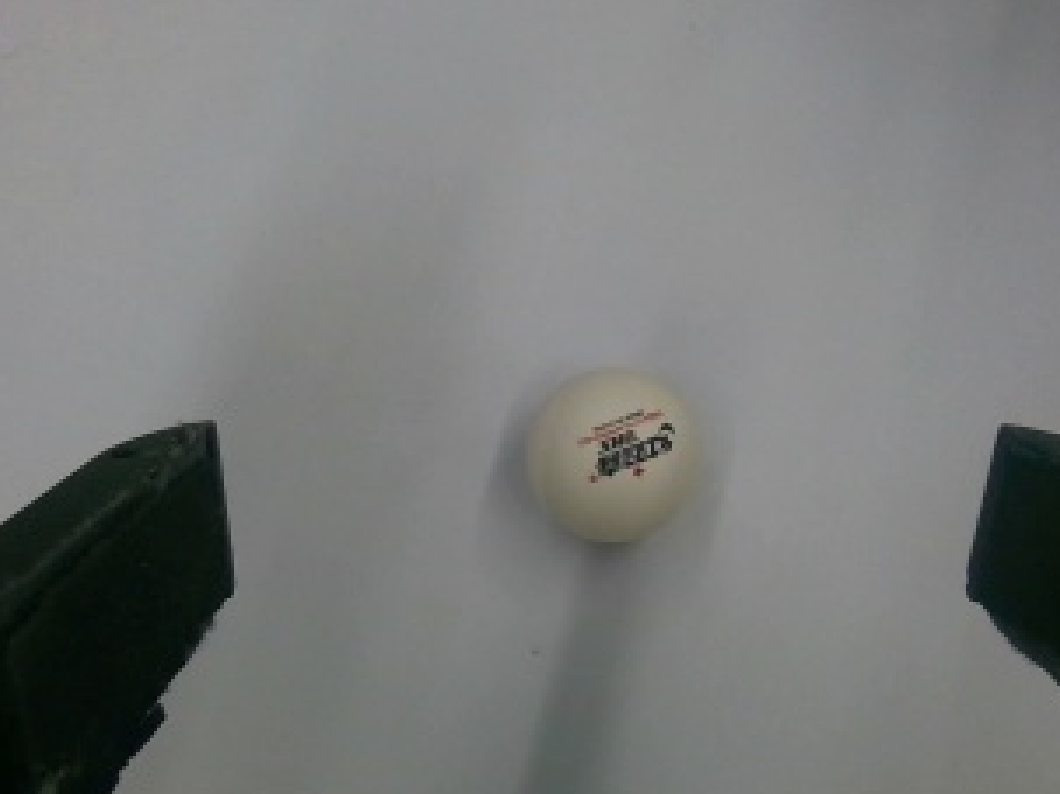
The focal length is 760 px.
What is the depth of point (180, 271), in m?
0.232
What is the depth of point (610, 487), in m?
0.162
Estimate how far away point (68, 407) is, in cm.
22.4
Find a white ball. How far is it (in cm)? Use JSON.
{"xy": [610, 442], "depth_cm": 16.2}
